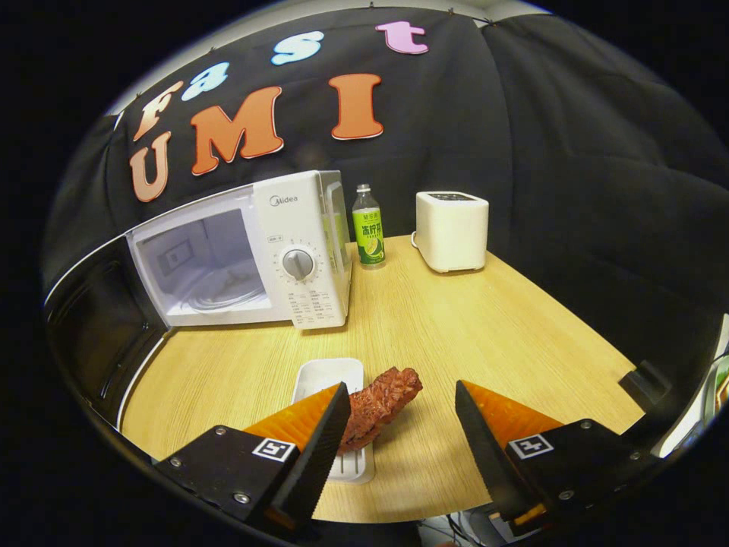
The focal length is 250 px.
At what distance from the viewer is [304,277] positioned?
1.000ft

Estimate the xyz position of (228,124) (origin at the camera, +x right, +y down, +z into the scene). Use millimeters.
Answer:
(-494, -572, 586)

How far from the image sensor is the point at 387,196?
30.26 inches

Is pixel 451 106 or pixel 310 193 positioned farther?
pixel 451 106

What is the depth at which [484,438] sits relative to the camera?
7.0cm

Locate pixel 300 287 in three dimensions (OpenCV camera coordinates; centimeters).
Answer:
(-8.5, 2.0, 31.2)

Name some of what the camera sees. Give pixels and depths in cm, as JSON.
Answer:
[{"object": "wooden table", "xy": [443, 319], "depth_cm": 34.0}, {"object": "tray", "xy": [321, 375], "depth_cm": 24.3}, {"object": "meat", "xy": [376, 405], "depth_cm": 13.9}]

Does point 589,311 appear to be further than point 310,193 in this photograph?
Yes

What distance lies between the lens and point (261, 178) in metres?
0.723

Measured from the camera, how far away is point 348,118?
0.646 m

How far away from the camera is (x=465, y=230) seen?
0.415m

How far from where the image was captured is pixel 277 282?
0.330m

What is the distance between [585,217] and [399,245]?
1.903 feet

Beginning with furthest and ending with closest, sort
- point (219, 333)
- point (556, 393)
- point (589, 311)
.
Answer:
point (589, 311) > point (219, 333) > point (556, 393)

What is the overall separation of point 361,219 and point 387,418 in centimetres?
43.5

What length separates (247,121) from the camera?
0.605m

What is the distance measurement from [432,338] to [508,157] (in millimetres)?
792

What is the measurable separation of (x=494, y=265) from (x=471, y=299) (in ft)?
0.537
